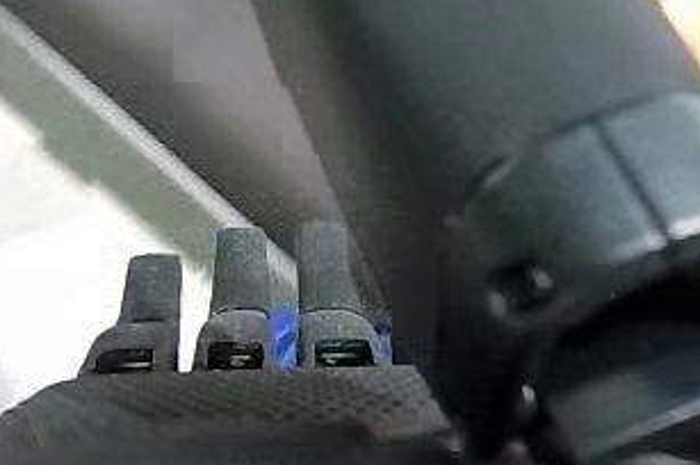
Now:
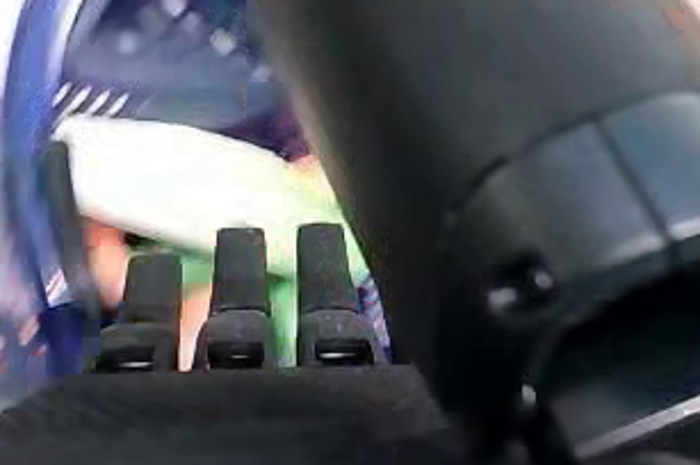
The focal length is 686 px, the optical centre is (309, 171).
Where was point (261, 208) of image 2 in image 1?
out of view
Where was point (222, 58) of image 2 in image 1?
hidden
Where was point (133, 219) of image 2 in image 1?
out of view
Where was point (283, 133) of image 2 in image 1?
hidden
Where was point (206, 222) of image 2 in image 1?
out of view
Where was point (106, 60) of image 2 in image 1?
hidden
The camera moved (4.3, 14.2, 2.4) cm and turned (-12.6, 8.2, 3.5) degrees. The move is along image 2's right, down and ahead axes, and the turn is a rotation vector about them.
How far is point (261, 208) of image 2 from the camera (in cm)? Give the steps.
In image 1: out of view, so can't triangulate
Depth by eye ≈ 55.7 cm
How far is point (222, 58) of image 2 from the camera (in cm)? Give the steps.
In image 1: hidden, so can't triangulate
Depth by eye ≈ 47.8 cm
